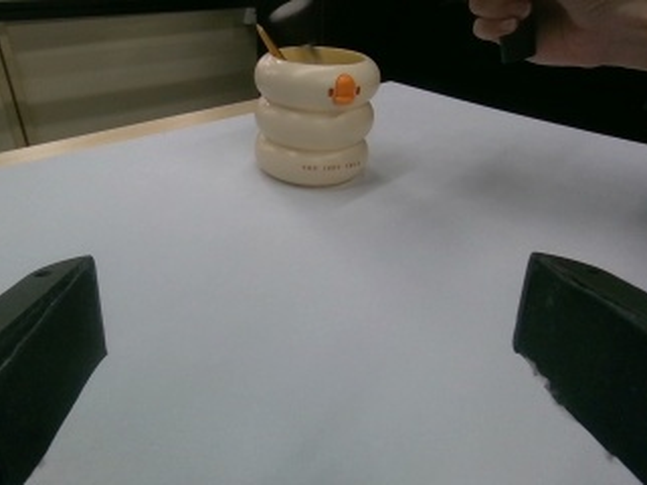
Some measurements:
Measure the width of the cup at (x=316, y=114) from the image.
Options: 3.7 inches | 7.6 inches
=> 3.7 inches
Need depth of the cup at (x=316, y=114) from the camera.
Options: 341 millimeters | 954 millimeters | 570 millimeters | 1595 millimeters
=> 341 millimeters
